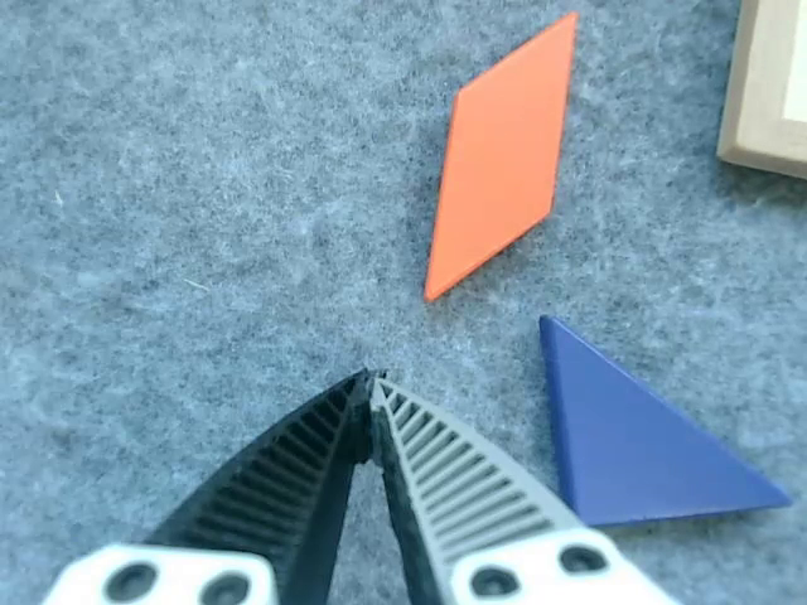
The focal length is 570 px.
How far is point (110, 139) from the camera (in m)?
0.137
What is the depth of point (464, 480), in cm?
9.1
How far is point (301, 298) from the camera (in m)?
0.133
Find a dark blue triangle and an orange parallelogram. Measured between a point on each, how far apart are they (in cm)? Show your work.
Dark blue triangle: pixel (637, 460), depth ≈ 12.0 cm
Orange parallelogram: pixel (502, 150), depth ≈ 12.6 cm
Offset in the image plane ≈ 7.2 cm
Depth offset = 12.6 − 12.0 = 0.6 cm
Distance = √(offset in the image plane² + depth offset²) = √(7.2² + 0.6²) = 7.2 cm
